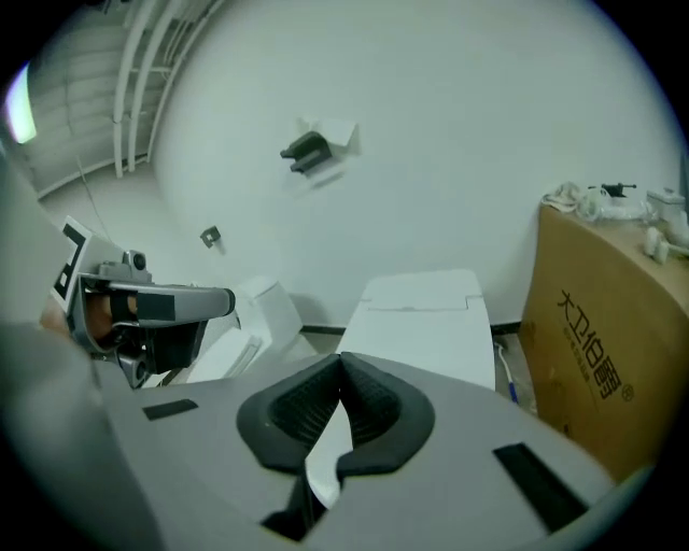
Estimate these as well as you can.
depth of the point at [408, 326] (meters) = 0.448
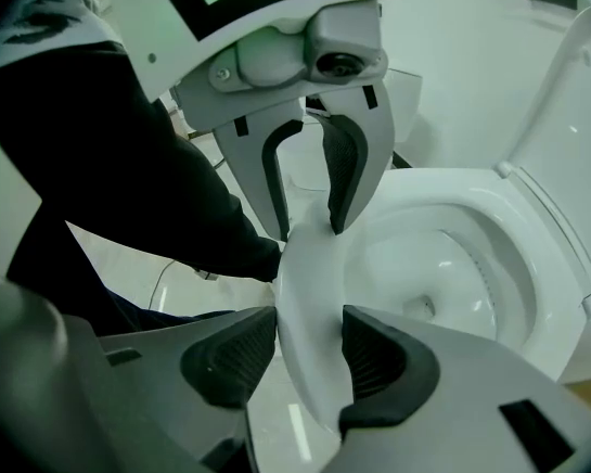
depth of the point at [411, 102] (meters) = 0.445
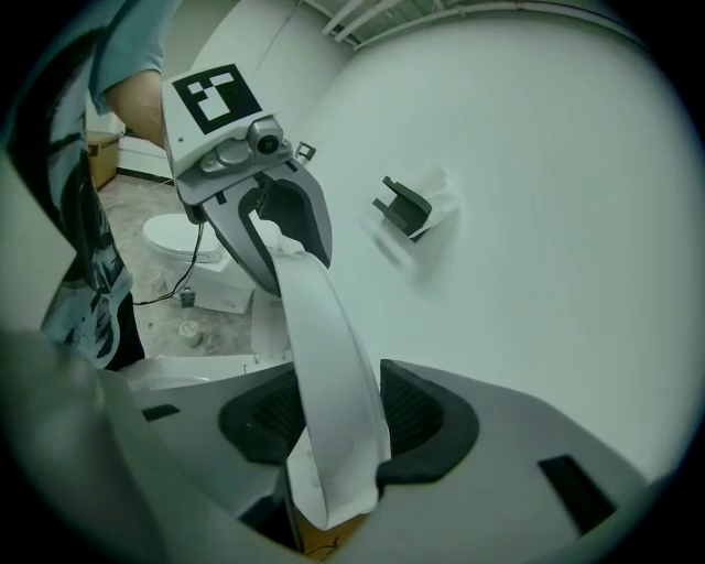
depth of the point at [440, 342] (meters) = 0.361
